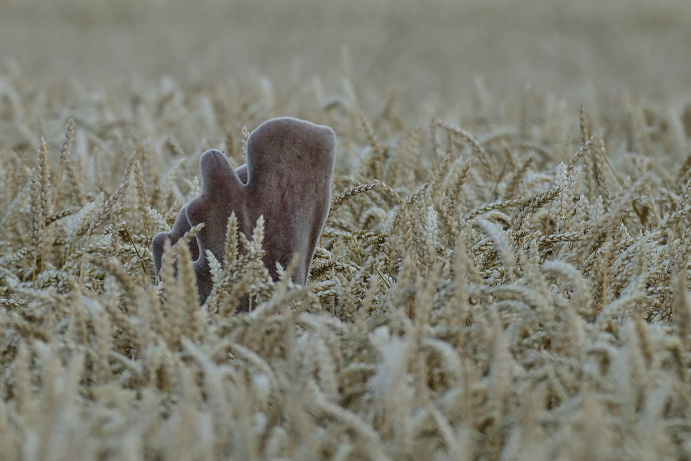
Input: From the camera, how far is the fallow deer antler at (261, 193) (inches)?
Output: 57.9 inches
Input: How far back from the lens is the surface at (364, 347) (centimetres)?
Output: 133.8 centimetres
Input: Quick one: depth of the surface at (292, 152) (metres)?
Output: 1.456 metres
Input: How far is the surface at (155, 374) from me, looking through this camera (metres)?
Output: 1.296 metres
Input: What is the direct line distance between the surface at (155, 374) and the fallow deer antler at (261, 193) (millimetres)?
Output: 264 millimetres
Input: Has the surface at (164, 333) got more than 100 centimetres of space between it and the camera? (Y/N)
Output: Y
